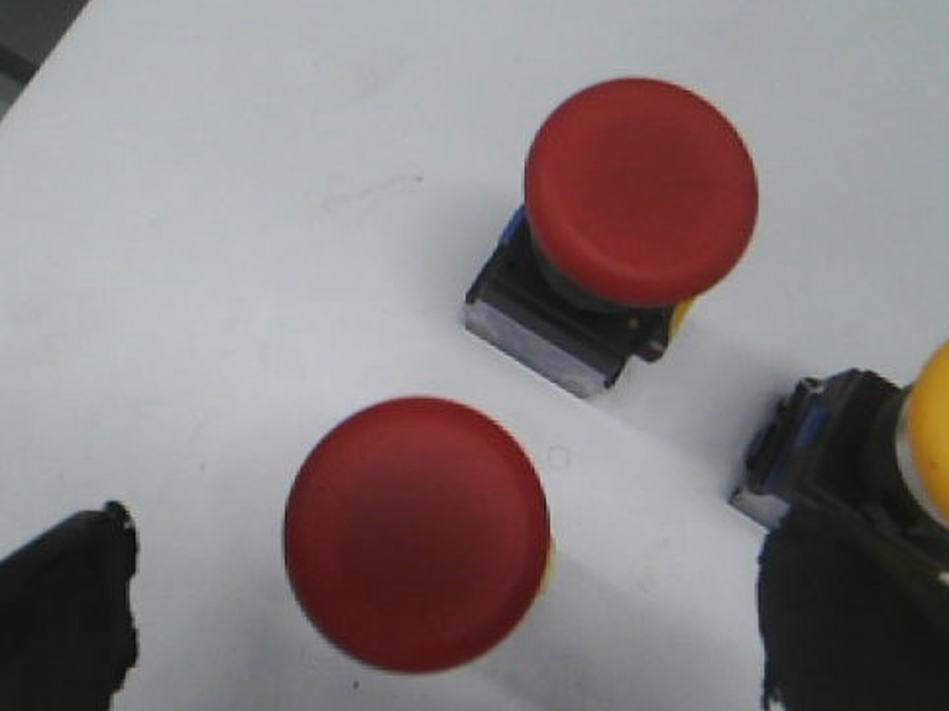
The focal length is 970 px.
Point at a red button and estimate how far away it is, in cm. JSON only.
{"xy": [419, 539], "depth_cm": 13.7}
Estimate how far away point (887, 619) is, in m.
0.091
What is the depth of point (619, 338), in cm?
18.9
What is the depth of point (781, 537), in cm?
11.6
